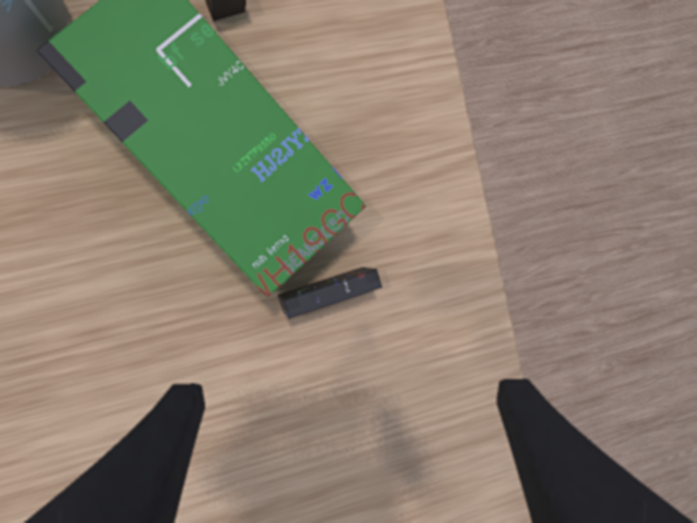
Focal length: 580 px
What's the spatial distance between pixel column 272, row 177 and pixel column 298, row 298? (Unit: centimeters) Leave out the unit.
6.7
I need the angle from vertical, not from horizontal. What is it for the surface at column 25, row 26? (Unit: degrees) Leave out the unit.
0
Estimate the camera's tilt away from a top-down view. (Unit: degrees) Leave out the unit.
12
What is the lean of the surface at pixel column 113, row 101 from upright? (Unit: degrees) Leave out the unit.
90
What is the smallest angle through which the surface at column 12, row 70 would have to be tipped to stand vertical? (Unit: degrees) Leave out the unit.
0
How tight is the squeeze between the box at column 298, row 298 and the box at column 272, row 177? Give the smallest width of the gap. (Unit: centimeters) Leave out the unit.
0.9
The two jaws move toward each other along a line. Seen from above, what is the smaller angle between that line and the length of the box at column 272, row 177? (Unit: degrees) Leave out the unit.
49
